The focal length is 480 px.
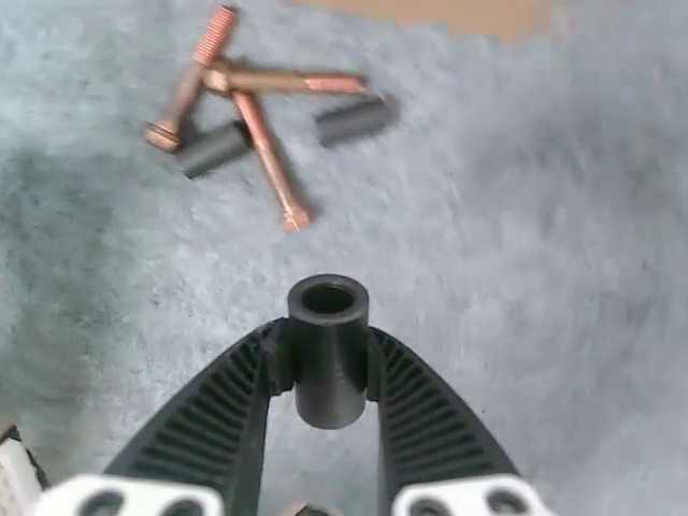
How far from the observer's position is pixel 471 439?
0.292 ft

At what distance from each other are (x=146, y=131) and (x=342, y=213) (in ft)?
0.356

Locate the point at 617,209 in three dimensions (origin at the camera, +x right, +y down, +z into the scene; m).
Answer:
(0.138, -0.026, 0.255)

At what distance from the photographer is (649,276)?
0.261 metres

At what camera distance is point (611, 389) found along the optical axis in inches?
10.70

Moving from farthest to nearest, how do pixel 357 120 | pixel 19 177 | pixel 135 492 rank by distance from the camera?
pixel 19 177, pixel 357 120, pixel 135 492

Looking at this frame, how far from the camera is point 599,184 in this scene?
25.3 centimetres

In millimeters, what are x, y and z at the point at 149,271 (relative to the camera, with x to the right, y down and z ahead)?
(-110, 7, 263)

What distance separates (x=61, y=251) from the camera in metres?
0.261

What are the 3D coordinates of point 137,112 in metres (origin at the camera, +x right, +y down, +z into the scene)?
(-0.111, -0.075, 0.249)

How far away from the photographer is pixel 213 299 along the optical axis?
26.5 cm

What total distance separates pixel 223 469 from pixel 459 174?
203 mm

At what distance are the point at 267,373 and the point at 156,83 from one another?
0.635 feet

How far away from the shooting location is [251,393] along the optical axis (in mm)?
102

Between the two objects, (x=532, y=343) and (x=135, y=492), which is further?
(x=532, y=343)

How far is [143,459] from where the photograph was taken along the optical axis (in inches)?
3.20

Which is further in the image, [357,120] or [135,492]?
[357,120]

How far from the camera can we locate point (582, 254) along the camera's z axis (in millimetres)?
259

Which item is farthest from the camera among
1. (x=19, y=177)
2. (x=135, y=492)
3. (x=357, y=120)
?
(x=19, y=177)

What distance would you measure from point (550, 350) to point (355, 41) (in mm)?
194

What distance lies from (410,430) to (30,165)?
254 millimetres

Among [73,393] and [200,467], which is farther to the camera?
[73,393]

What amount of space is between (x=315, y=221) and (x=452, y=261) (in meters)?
0.076
